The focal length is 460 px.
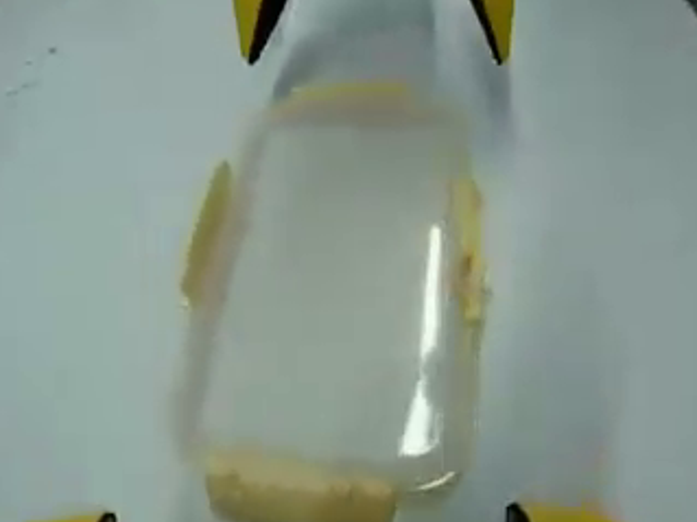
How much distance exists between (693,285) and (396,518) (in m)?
0.153

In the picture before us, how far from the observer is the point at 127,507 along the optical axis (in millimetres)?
148

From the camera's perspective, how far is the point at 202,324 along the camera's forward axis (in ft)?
0.603

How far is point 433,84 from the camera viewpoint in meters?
0.234

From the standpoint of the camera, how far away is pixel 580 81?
0.222 m

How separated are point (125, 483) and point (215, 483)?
41 millimetres

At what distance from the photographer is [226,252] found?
200 millimetres

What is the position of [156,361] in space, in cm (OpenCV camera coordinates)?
(-8.0, 4.1, 17.9)

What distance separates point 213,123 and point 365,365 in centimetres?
16.5

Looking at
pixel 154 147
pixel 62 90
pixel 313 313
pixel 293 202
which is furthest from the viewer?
pixel 62 90

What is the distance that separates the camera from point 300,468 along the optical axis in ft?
0.487

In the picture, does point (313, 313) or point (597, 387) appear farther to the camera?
point (313, 313)

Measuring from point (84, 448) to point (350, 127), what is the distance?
0.642ft

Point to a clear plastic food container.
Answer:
[335, 319]

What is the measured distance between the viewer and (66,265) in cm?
21.6

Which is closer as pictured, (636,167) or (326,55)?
(636,167)

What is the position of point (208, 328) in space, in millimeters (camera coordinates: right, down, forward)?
(-57, 27, 182)

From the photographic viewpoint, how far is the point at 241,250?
19.9cm
